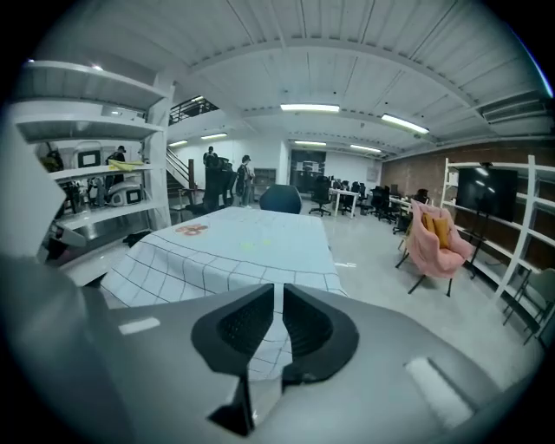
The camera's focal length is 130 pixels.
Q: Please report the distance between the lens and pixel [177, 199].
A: ~11.5 ft
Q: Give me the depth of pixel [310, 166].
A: ~16.1 ft
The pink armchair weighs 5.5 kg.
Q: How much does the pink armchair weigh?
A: The pink armchair weighs 5.5 kg.
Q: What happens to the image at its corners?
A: They go dark, as with a fisheye lens
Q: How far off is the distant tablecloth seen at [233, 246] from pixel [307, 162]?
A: ~17.2 ft
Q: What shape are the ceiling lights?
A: Long, thin rectangles
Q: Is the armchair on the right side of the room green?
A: No, it's pink
